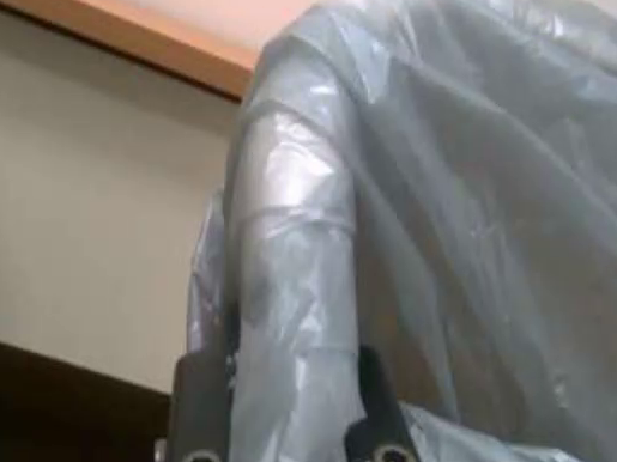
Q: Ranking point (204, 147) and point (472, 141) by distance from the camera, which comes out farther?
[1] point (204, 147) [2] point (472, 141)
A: 1
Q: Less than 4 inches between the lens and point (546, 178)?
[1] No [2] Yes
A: 1
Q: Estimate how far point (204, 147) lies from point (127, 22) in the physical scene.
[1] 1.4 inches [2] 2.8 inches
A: 2
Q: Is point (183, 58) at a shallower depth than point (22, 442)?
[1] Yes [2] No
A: 1
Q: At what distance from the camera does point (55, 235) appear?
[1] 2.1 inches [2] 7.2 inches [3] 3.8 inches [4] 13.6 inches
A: 4
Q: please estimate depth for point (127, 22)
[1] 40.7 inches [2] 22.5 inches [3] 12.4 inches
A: 3
